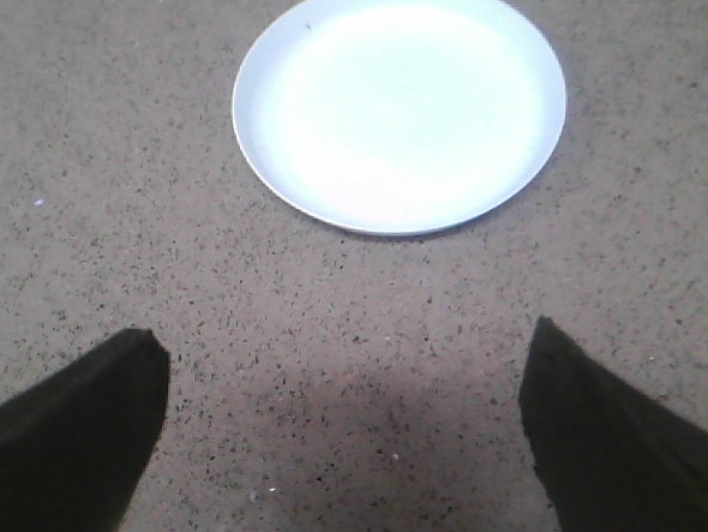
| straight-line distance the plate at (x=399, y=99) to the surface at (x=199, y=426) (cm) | 21.1 |
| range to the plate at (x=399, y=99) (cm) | 34.5 |
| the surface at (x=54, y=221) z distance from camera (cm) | 32.3 |
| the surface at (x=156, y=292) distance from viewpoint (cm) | 30.0 |
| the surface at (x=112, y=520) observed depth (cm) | 9.2 |
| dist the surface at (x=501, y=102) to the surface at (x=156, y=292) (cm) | 21.8 |
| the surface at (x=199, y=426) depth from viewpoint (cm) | 27.1 |
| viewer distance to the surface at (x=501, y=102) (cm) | 33.8 |
